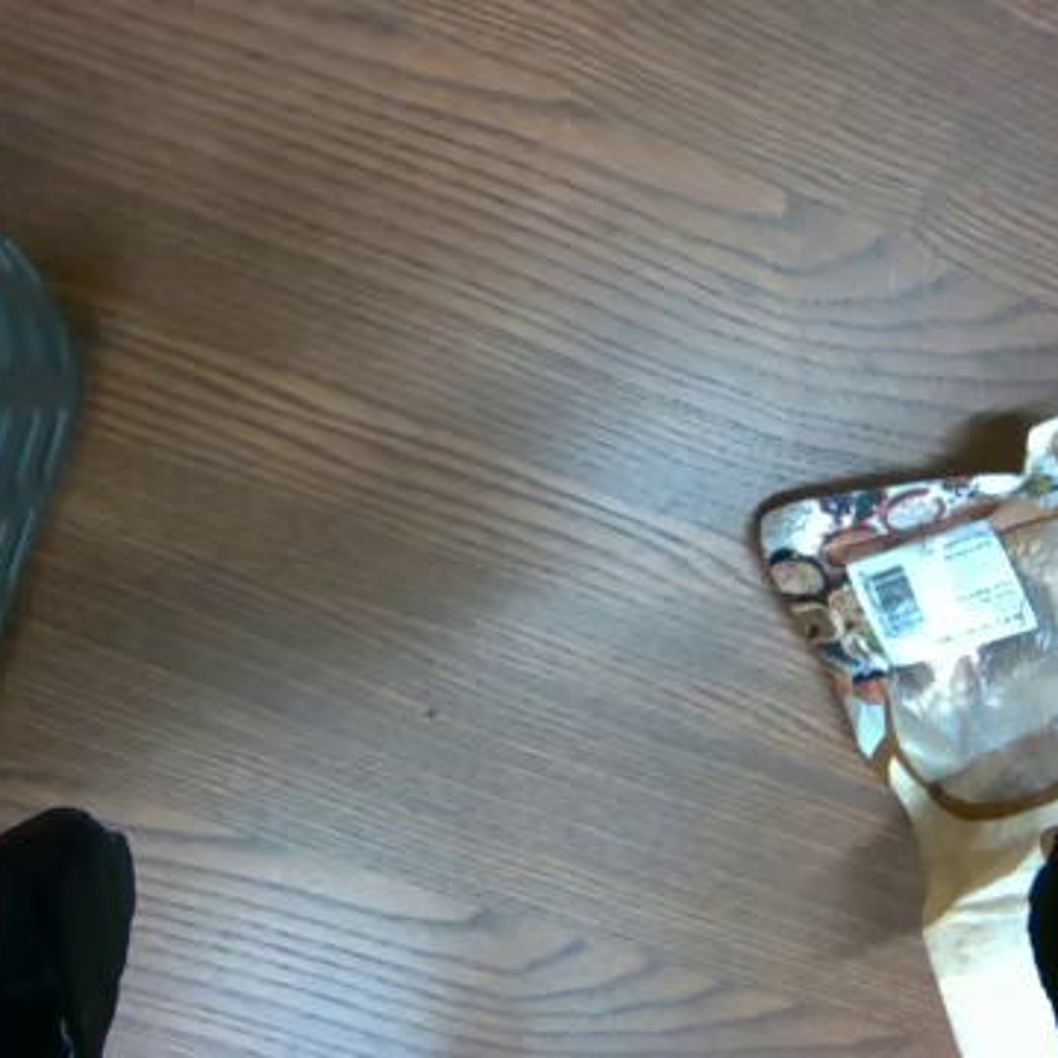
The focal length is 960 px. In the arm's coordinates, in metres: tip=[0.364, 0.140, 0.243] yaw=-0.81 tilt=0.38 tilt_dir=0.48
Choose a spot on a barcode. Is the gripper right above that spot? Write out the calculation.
Barcode: at (894, 598)
Going straight down, the gripper lands at: (493, 558)
Error right in the picture ≈ 0.134 m
Error up in the picture ≈ -0.009 m
Picture right, in the arm's axes = (cos(yaw), sin(yaw)) = (cos(-0.81), sin(-0.81)) = (0.689, -0.724)
Picture up, in the arm's axes = (-sin(yaw), cos(yaw)) = (0.724, 0.689)
Move = error right · picture right + error up · picture up = 0.134 · (0.689, -0.724) + (-0.009) · (0.724, 0.689) = (0.086, -0.103) m
Target = tip + move = (0.364, 0.140) + (0.086, -0.103) = (0.450, 0.037) m
Length of the move = √(0.086² + (-0.103)²) = 0.134 m
Lined up (within 0.02 m)? 0.134 ≥ 0.02, so no
